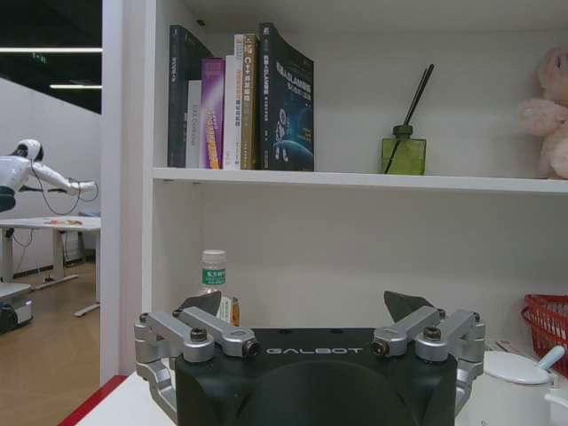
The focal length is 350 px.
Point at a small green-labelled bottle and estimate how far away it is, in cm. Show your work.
Position in the image: (403, 153)
Edge pixels: (380, 148), (425, 151)
Size in the image = √((425 − 380)² + (151 − 148)²) = 45 px
Actual size ≈ 9.2 cm
Depth = focal length × actual size / size in the image = 350 × 9.2 / 45 = 71.6 cm
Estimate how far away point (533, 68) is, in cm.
72.3
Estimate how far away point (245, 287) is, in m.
0.823
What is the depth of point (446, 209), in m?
0.759
